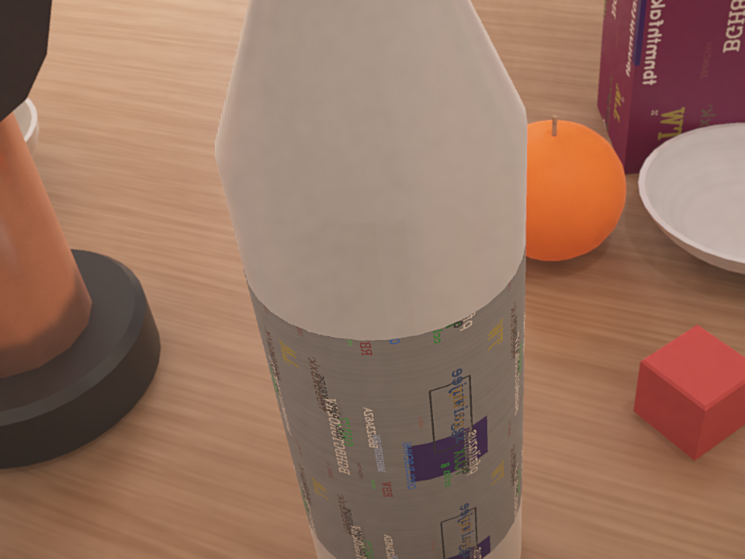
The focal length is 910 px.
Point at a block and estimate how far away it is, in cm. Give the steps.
Position in the image: (693, 391)
Edges: (660, 432), (729, 347)
Size in pixels = √((729 - 660)² + (432 - 347)²) = 109 px
Real size ≈ 4.4 cm
Depth = focal length · real size / size in pixels = 910 · 4.4 / 109 = 36.7 cm
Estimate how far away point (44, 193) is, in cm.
37.3
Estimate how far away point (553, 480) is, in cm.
36.2
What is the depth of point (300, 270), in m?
0.209
